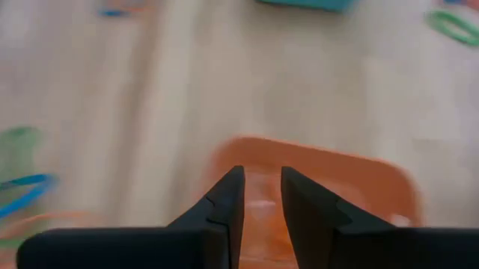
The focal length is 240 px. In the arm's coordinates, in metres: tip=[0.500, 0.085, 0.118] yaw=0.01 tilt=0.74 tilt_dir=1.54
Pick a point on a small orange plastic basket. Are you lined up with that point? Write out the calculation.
Small orange plastic basket: pixel (371, 183)
Where the gripper would land if lowered straight down: (248, 204)
Error right in the picture ≈ 0.101 m
Error up in the picture ≈ 0.014 m
Picture right, in the arm's axes = (cos(yaw), sin(yaw)) = (cos(0.01), sin(0.01)) = (1.000, 0.010)
Picture up, in the arm's axes = (-sin(yaw), cos(yaw)) = (-0.010, 1.000)
Move = error right · picture right + error up · picture up = 0.101 · (1.000, 0.010) + 0.014 · (-0.010, 1.000) = (0.101, 0.015) m
Target = tip + move = (0.500, 0.085) + (0.101, 0.015) = (0.601, 0.100) m
Length of the move = √(0.101² + 0.015²) = 0.102 m
Lined up (within 0.02 m)? 0.102 ≥ 0.02, so no
